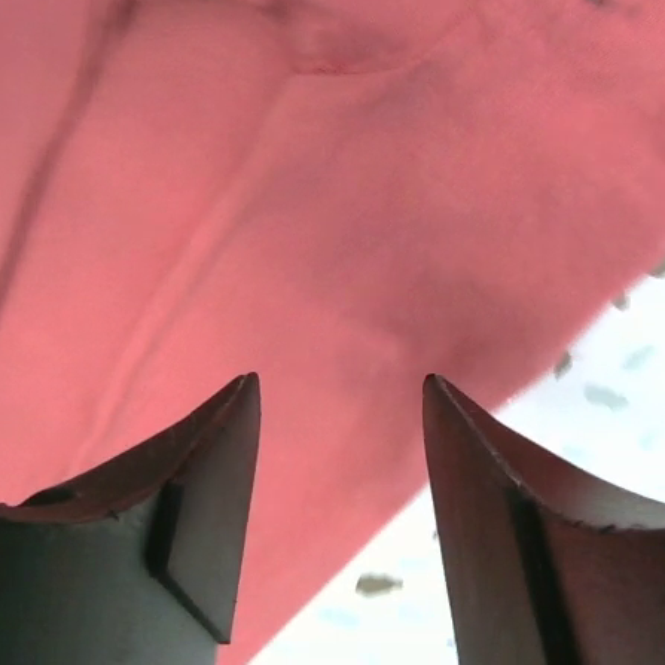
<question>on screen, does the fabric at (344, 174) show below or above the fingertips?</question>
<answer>above</answer>
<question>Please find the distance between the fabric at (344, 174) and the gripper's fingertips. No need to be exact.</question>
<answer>about 71 millimeters</answer>
